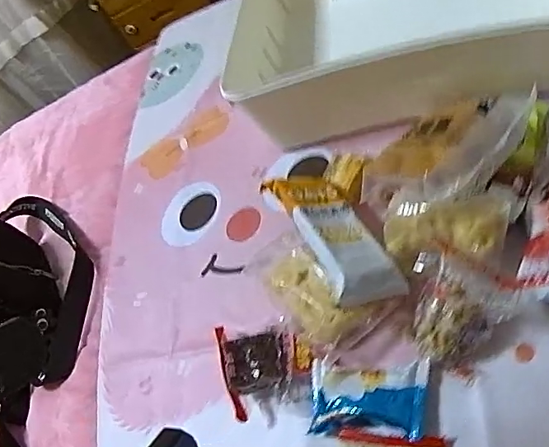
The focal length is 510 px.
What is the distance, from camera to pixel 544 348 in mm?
274

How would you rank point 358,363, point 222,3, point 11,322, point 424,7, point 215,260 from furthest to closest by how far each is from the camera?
1. point 222,3
2. point 424,7
3. point 215,260
4. point 358,363
5. point 11,322

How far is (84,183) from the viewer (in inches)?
32.36

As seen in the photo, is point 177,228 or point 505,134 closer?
point 505,134

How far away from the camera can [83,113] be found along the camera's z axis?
936 millimetres

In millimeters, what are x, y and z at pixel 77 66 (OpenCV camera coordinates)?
(-676, -521, 1544)

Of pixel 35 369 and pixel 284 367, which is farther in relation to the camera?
pixel 284 367

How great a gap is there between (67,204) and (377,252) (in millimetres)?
664

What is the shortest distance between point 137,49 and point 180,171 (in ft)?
4.293

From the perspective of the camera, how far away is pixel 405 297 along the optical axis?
0.314 metres

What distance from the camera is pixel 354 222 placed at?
341mm

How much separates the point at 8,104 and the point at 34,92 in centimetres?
12.1

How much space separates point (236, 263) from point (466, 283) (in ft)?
0.656

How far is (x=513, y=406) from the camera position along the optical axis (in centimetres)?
26.7

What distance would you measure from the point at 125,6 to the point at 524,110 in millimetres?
1493

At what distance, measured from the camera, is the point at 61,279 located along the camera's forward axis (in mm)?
753

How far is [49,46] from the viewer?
4.804ft

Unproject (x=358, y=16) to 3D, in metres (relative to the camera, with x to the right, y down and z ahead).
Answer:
(0.080, -0.226, 0.514)

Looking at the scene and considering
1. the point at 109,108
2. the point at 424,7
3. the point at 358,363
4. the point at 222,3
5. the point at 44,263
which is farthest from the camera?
the point at 109,108

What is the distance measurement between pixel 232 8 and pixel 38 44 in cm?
112.6

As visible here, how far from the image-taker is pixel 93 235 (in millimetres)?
743

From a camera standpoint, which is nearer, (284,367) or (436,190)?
(436,190)

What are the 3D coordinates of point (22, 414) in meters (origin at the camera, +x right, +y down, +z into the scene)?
(-0.397, 0.261, 0.657)
